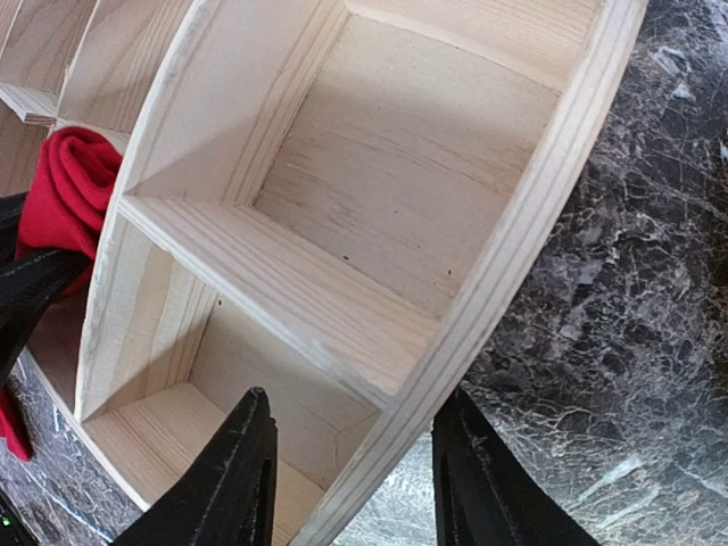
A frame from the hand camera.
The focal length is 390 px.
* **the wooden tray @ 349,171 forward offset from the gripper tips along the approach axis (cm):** 6
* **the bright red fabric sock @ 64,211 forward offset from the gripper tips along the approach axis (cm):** 2
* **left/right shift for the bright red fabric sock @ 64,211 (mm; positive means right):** -72
